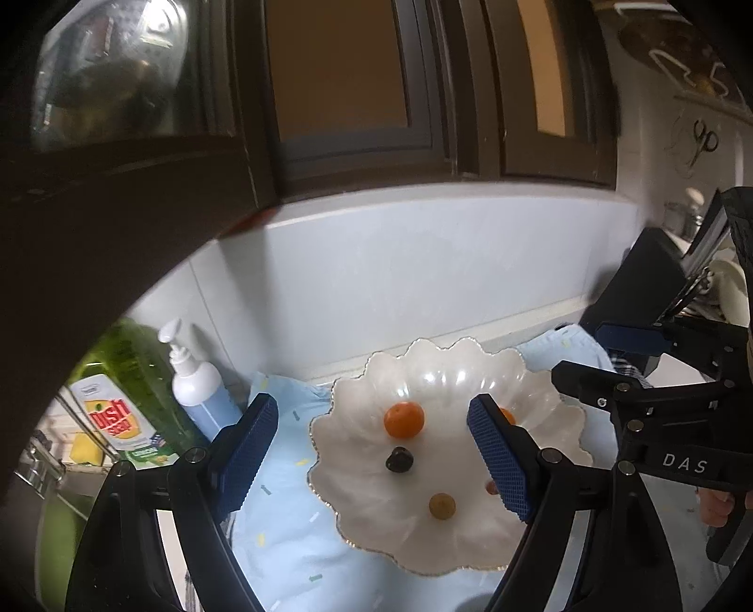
1. Judging sizes from this photo as if everything were the same distance away, would you overestimate or underestimate the size of the orange near [404, 419] relative to the green bottle near [134, 387]?
underestimate
2. Always grabbing the rightmost remaining item in view, which of the green bottle near [134, 387] or the orange near [404, 419] gets picked second?
the green bottle
3. Hit the green bottle near [134, 387] sideways toward the nearest side edge of the frame. Which way is that, left or right?
left
